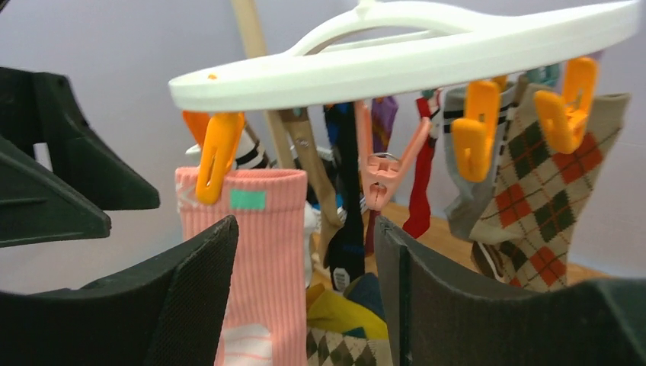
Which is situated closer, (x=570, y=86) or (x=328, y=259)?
(x=570, y=86)

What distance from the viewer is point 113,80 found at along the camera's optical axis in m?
0.64

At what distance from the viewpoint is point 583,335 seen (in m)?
0.04

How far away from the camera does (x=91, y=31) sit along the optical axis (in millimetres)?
591

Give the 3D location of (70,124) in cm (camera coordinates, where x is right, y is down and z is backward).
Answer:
(-17.5, -4.0, -22.7)

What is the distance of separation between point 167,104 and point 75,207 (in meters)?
0.61

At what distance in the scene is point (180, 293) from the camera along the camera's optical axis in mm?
87

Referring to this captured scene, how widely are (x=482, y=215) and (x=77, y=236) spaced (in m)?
0.34

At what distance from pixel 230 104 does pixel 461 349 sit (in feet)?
0.48

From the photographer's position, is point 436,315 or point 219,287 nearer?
point 436,315

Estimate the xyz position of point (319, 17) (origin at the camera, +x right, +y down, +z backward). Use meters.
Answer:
(-0.001, -0.348, -0.696)

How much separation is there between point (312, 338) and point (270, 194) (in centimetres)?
25.0

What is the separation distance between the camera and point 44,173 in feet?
0.57

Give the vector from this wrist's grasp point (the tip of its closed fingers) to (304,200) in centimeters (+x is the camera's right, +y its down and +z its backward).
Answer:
(-0.4, -0.7, -6.9)

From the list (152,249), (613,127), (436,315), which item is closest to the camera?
(436,315)

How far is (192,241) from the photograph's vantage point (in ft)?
0.36

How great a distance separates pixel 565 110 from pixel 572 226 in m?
0.14

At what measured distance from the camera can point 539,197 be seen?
0.30 m

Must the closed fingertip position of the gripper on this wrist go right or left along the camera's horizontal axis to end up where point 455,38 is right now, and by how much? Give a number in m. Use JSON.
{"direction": "right", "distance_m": 0.059}

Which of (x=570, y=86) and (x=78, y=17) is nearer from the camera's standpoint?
(x=570, y=86)

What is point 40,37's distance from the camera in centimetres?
54.4

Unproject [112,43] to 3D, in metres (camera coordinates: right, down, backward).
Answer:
(-0.397, -0.263, -0.620)

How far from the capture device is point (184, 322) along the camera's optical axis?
0.09 metres

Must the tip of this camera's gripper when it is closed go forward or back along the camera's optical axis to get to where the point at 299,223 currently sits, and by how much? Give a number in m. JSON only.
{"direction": "forward", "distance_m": 0.075}

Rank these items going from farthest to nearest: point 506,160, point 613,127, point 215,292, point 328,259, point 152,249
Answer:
1. point 152,249
2. point 328,259
3. point 506,160
4. point 613,127
5. point 215,292

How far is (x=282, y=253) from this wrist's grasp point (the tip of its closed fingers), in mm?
89

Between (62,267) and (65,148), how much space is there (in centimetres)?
57.7
